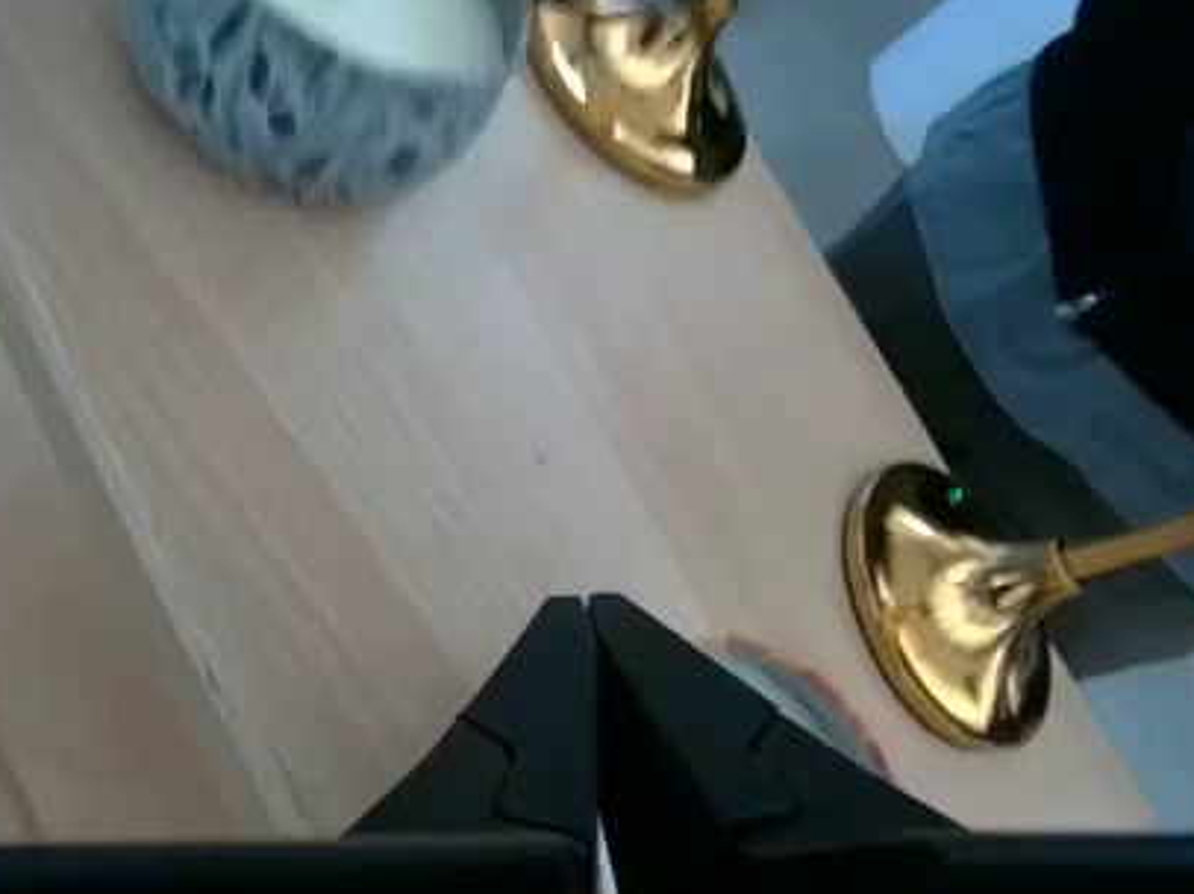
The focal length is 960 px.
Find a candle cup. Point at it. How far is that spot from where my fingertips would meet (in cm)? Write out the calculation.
Where the fingertips would meet: at (574, 628), depth ≈ 11.0 cm
Candle cup: at (324, 110), depth ≈ 13.5 cm
Forward = object depth - fingertip depth = 13.5 - 11.0 = 2.5 cm
Right of the fingertips ≈ -3.3 cm
Down from the fingertips ≈ -6.9 cm
Straight-line distance = sqrt(forward^2 + right^2 + down^2) = sqrt(2.5^2 + (-3.3)^2 + (-6.9)^2) = 8.0 cm
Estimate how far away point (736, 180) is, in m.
0.241
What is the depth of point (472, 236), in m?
0.181
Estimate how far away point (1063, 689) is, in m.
0.234
